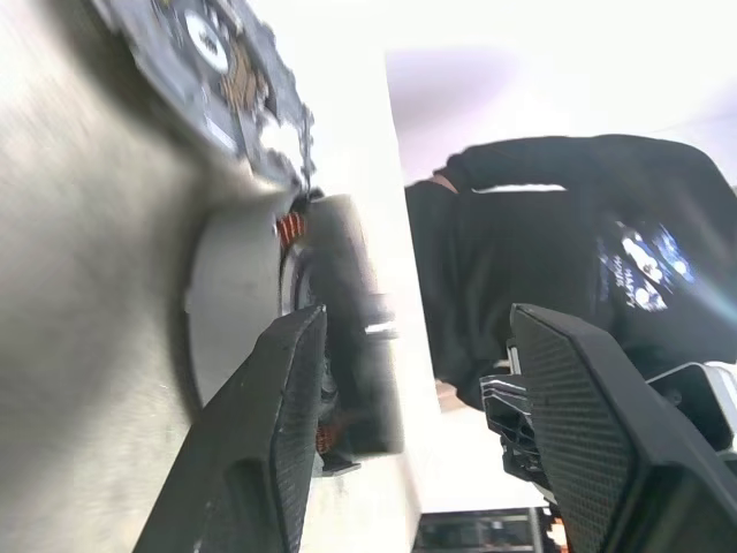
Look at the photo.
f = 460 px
- depth to the surface at (39,347): 3.4 in
- the surface at (22,479) distance from lens: 3.2 in
- lens-to-surface at (31,133) distance: 3.6 in
- dist the surface at (624,265) to the surface at (31,133): 35.6 in
- camera-to-surface at (291,346) distance: 3.0 in
- depth to the surface at (624,265): 32.4 in
- Euclidean the surface at (39,347)–the surface at (22,479): 0.9 in
